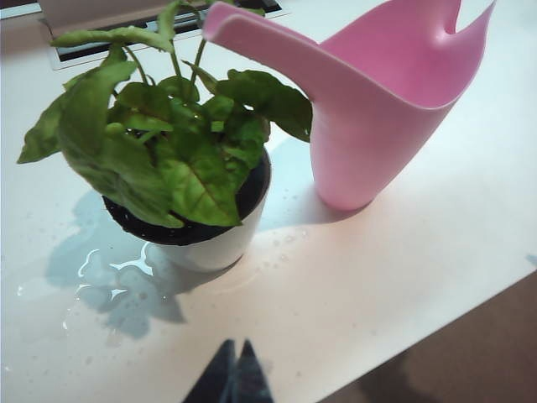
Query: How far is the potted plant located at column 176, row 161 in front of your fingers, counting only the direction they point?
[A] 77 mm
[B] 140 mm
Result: B
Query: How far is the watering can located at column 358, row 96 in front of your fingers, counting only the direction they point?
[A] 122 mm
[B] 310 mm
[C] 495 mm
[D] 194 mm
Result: D
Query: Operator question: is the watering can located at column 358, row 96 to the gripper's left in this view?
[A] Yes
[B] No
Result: B
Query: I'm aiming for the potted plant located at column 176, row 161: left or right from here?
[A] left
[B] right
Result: A
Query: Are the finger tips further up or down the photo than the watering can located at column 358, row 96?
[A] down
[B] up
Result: A
